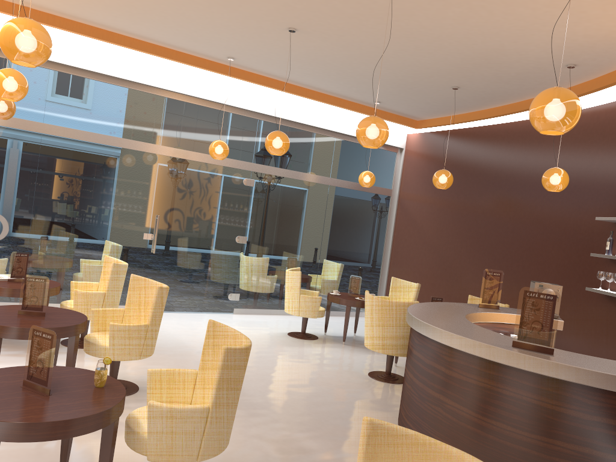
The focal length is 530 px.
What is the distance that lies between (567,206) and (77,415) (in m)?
6.87

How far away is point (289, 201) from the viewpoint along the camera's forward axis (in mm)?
9667

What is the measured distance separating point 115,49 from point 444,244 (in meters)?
6.33

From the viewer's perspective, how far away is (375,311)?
6.25 m

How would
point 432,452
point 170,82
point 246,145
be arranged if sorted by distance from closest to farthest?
point 432,452 → point 170,82 → point 246,145

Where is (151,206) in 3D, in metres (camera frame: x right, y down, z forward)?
(-2.45, -0.39, 8.36)

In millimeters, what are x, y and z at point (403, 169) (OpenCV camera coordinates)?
(1944, -1245, 10875)

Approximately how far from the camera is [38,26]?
328 cm

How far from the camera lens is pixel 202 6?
6.01 metres

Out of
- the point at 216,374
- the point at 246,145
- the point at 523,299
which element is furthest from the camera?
the point at 246,145

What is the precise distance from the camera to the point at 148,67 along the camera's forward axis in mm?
8072

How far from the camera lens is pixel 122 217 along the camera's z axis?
814 centimetres

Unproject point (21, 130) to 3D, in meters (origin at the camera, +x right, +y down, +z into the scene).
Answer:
(-3.93, -1.39, 7.34)

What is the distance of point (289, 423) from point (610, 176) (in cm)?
508

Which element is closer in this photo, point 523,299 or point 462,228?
point 523,299

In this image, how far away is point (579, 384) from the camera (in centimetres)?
326

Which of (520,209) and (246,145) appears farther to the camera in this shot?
(246,145)

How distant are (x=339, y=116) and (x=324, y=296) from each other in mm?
3419

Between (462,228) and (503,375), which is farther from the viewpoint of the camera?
(462,228)

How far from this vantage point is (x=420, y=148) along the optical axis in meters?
10.5

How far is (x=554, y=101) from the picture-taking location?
10.4 ft

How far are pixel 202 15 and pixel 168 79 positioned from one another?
2.17m

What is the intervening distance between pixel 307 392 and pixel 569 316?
3881 millimetres
